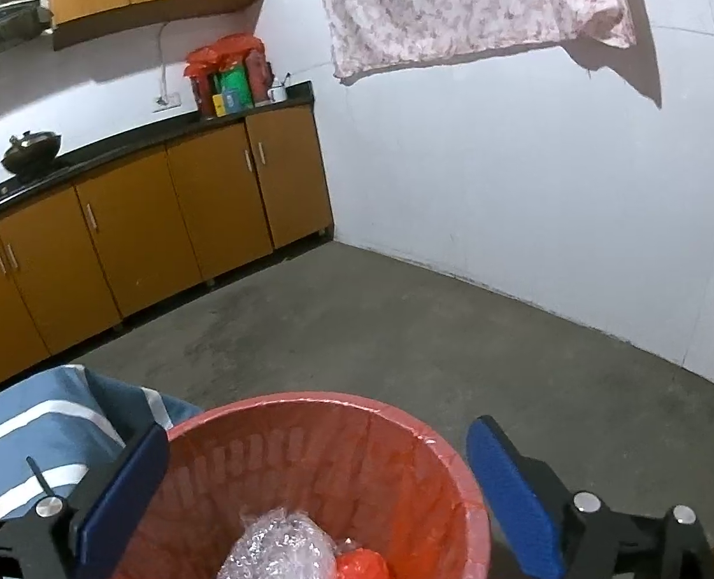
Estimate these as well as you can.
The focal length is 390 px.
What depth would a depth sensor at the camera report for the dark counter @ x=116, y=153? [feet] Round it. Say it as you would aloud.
four feet
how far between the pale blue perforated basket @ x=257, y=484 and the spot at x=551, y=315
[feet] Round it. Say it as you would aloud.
not found
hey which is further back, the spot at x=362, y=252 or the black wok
the spot at x=362, y=252
